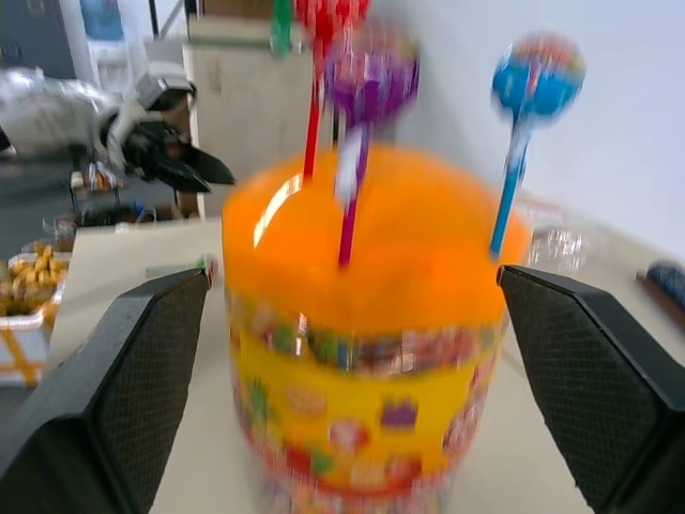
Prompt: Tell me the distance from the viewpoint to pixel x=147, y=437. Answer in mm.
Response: 67 mm

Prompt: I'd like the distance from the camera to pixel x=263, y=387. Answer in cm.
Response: 17.6 cm

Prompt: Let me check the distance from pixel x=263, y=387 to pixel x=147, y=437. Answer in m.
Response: 0.112 m

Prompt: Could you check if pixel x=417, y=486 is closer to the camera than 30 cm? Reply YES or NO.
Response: YES

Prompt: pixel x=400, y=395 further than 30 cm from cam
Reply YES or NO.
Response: NO

